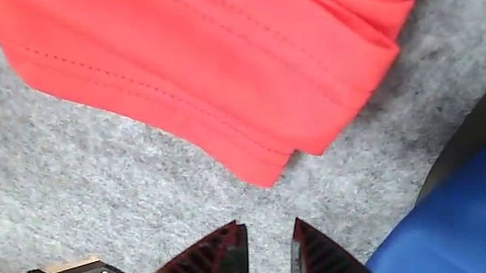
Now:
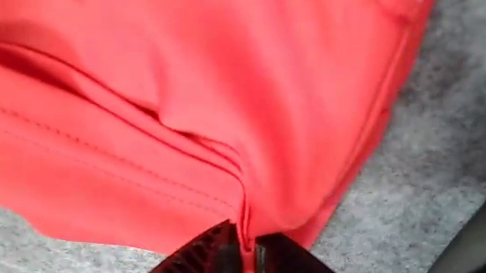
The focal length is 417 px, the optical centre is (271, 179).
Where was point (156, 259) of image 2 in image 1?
[145, 145]
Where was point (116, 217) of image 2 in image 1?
[109, 70]
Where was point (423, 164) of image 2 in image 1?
[450, 15]
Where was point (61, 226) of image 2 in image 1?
[48, 78]
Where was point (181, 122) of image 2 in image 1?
out of view
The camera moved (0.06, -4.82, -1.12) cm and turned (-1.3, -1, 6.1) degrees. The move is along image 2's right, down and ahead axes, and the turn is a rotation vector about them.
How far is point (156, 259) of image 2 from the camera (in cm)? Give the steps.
In image 1: (145, 145)
Lens distortion: small
Corrected for the turn = (145, 145) rotated by (1.3, 1, -6.1) degrees = (149, 149)
Parallax in y = 149 - 259 = -110 px
Pixels from centre = 149 - 179 = -30 px
Depth = (focal length * move down - pixels from centre * move ahead) / parallax = (417 * (-4.82) - (-30) * (-1.12)) / (-110) = (-2009.94 - 33.6) / (-110) = -2043.54 / (-110) = 18.6 cm
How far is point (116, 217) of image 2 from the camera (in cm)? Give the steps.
In image 1: (109, 70)
Lens distortion: small
Corrected for the turn = (109, 70) rotated by (1.3, 1, -6.1) degrees = (105, 78)
Parallax in y = 78 - 217 = -139 px
Pixels from centre = 78 - 179 = -101 px
Depth = (focal length * move down - pixels from centre * move ahead) / parallax = (417 * (-4.82) - (-101) * (-1.12)) / (-139) = (-2009.94 - 113.12) / (-139) = -2123.06 / (-139) = 15.3 cm
